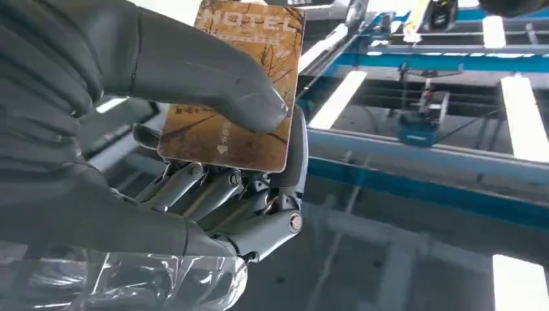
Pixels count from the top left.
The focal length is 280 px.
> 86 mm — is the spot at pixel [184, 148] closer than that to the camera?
no
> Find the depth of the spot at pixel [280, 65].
around 128 mm
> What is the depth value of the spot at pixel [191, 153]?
around 119 mm
